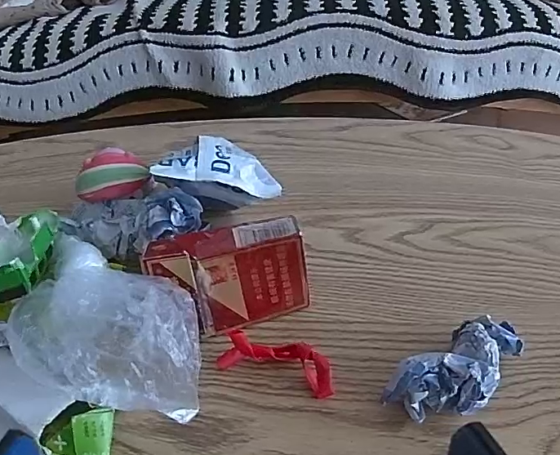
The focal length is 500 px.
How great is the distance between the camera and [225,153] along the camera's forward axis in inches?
13.31

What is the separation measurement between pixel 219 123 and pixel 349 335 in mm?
328

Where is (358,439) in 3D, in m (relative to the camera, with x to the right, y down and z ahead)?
(0.042, 0.108, 0.240)

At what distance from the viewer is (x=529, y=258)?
0.347 m

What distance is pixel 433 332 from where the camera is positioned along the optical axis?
0.970 ft

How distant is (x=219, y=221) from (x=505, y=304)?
227mm

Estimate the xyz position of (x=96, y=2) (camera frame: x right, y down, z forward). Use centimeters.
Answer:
(-44.2, -57.7, 110.7)

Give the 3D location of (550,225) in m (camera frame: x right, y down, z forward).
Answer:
(0.229, -0.009, 0.380)

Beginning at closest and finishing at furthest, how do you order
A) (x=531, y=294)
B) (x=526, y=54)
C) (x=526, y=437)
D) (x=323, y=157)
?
(x=526, y=437)
(x=531, y=294)
(x=323, y=157)
(x=526, y=54)

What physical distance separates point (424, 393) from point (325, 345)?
76 mm

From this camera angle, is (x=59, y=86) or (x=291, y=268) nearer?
(x=291, y=268)

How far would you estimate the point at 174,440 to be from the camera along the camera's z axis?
24.4 cm

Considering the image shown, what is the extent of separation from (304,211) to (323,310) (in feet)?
0.363

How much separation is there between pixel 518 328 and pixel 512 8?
90.7 centimetres

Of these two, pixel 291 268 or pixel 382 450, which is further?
pixel 291 268

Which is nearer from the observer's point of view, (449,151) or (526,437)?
(526,437)

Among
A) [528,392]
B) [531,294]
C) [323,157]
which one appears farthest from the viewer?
[323,157]

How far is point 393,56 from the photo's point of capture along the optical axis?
37.59 inches

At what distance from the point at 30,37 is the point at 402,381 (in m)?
1.119

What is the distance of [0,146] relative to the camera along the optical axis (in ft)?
1.883

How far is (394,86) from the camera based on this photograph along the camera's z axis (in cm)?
98.5

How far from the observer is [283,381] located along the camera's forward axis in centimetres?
27.2

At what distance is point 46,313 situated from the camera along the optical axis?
0.240 m
